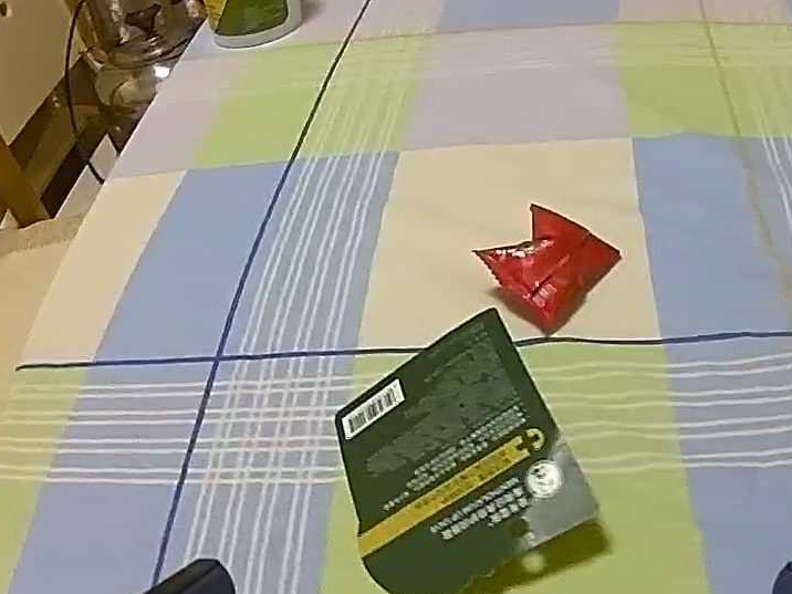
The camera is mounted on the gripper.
Check this for me: is the dark green flat packet at pixel 469,458 wider than 3.6 cm?
1: No
2: Yes
2: Yes
On the screen, which way vertically is the dark green flat packet at pixel 469,458 from the red snack packet at pixel 546,268? Up or down?
1: up
2: down
2: down
To sit in the horizontal centre of the image, should the red snack packet at pixel 546,268 move right or left?
1: left
2: right
1: left
